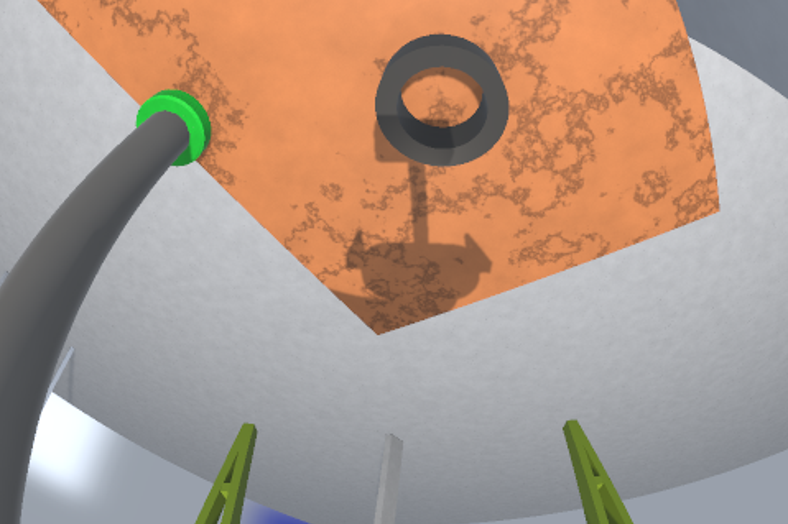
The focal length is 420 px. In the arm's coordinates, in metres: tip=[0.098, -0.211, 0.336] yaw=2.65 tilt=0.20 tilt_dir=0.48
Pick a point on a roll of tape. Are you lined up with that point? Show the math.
Roll of tape: pixel (441, 138)
Where the gripper would land: (433, 79)
Gap right in the image ≈ 0.010 m
Gap up in the image ≈ -0.048 m
Image right, in the arm's axes = (cos(yaw), sin(yaw)) = (cos(2.65), sin(2.65)) = (-0.882, 0.472)
Image up, in the arm's axes = (-sin(yaw), cos(yaw)) = (-0.472, -0.882)
Move = gap right × image right + gap up × image up = 0.010 × (-0.882, 0.472) + (-0.048) × (-0.472, -0.882) = (0.014, 0.047) m
Goal = tip + move = (0.098, -0.211) + (0.014, 0.047) = (0.112, -0.164) m
Length of the move = √(0.014² + 0.047²) = 0.049 m
Lined up (within 0.02 m)? 0.049 ≥ 0.02, so no
